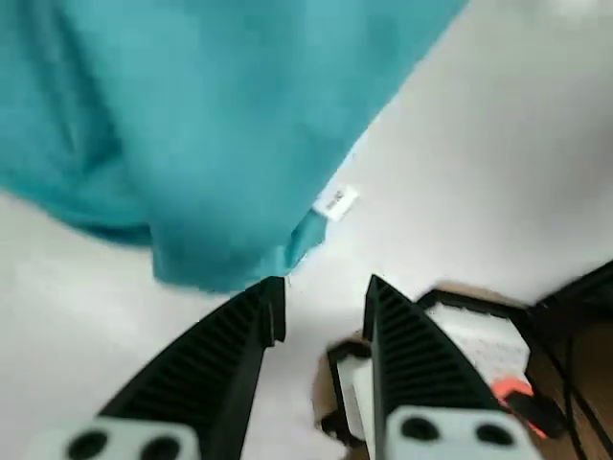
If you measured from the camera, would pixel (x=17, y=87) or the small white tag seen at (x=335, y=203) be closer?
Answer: Pixel (x=17, y=87).
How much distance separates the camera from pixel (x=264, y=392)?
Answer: 9.7 in.
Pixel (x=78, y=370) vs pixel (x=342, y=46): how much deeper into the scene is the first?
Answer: 2.9 in.
